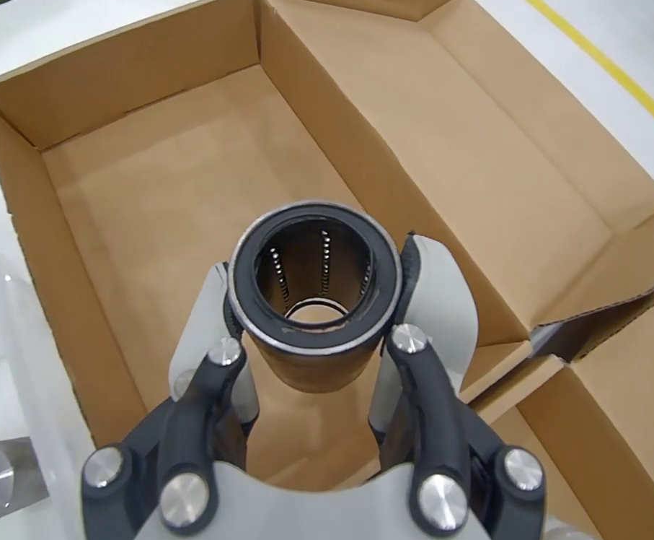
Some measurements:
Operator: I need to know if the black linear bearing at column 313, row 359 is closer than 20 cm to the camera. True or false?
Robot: True.
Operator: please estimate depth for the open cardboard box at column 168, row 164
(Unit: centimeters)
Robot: Looks like 27.2 cm.
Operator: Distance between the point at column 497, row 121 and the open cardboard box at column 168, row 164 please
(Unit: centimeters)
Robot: Roughly 29.6 cm.
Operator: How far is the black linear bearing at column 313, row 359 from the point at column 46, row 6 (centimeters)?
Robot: approx 46.8 cm
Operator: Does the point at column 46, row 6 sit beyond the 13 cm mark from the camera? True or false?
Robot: True.
